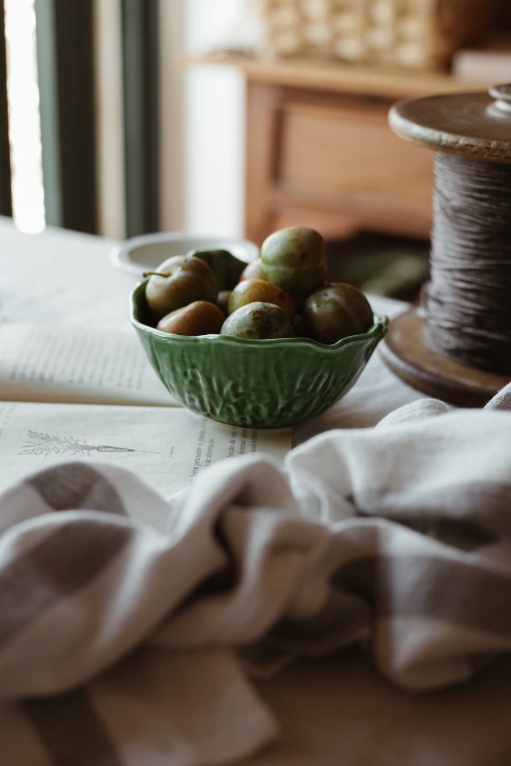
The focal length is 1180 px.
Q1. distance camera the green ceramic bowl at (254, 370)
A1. 71.5 cm.

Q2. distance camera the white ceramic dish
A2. 100.2 cm.

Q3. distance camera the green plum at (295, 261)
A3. 74.8 cm.

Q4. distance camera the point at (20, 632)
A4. 53.0 cm.

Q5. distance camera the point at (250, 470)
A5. 57.5 cm.

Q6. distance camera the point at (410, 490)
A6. 59.2 cm.

